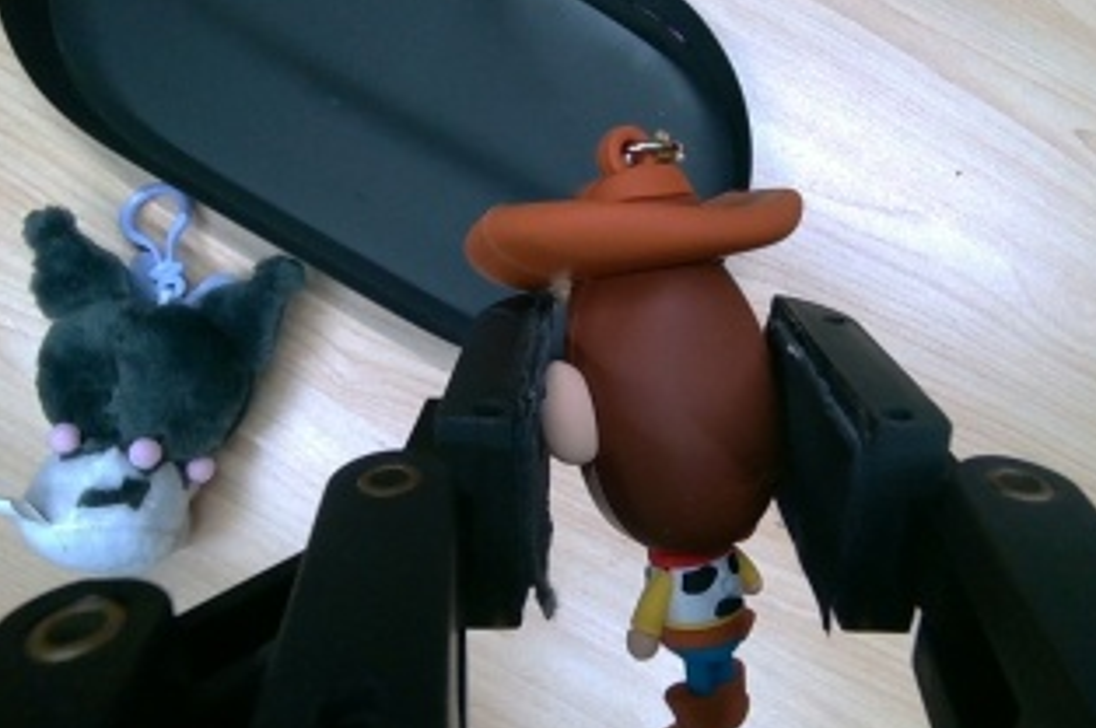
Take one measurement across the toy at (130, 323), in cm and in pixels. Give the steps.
Real size ≈ 13.5 cm
Opposite edges: (30, 543), (188, 199)
Size in the image = √((188 - 30)² + (543 - 199)²) = 379 px
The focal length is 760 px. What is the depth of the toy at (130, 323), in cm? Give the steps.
Depth = focal length × real size / size in the image = 760 × 13.5 / 379 = 27.1 cm
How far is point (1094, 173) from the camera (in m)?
0.311
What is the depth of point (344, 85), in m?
0.303
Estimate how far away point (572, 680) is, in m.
0.310
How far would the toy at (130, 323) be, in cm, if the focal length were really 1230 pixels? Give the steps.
Depth = focal length × real size / size in the image = 1230 × 13.5 / 379 = 43.8 cm
